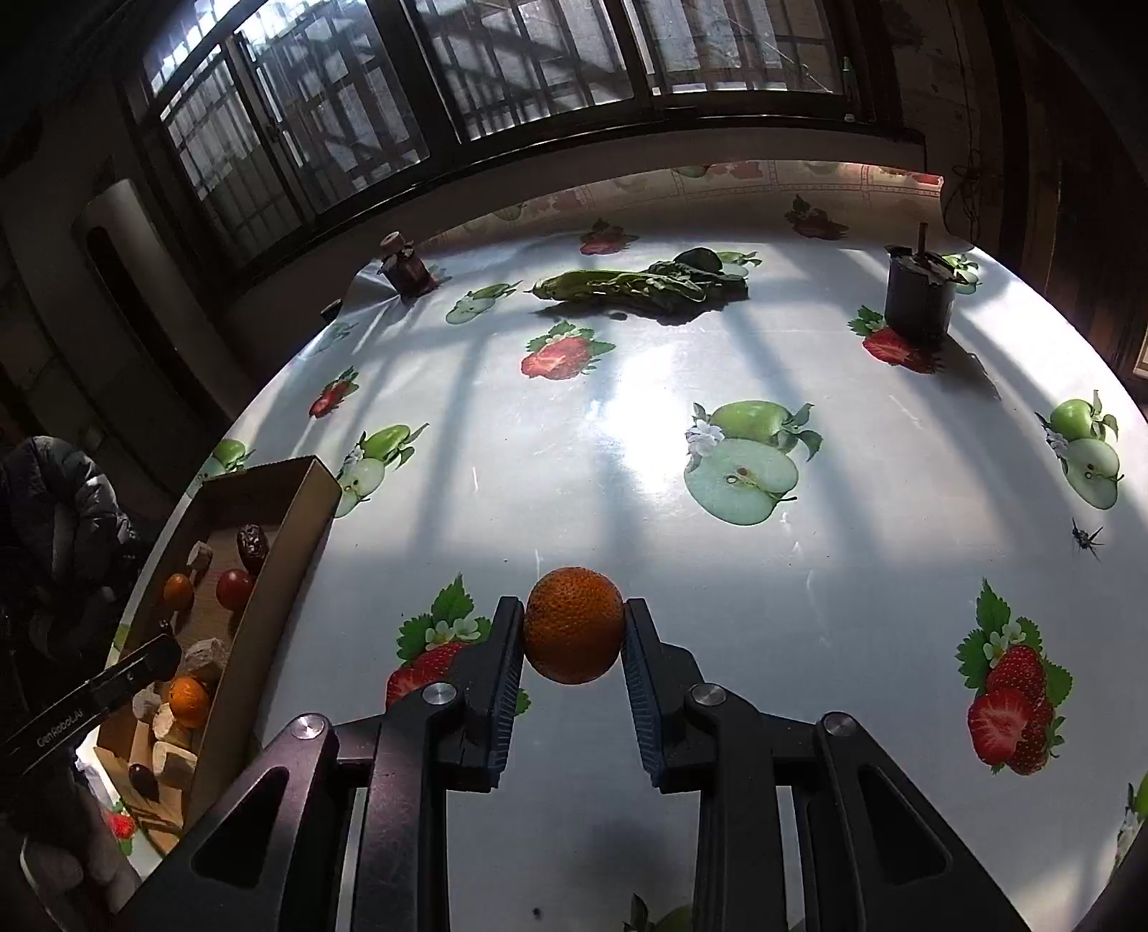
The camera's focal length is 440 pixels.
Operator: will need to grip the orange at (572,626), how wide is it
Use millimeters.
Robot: 25
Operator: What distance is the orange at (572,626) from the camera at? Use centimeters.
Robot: 10.4
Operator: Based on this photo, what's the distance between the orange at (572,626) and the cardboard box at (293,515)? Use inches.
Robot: 9.2
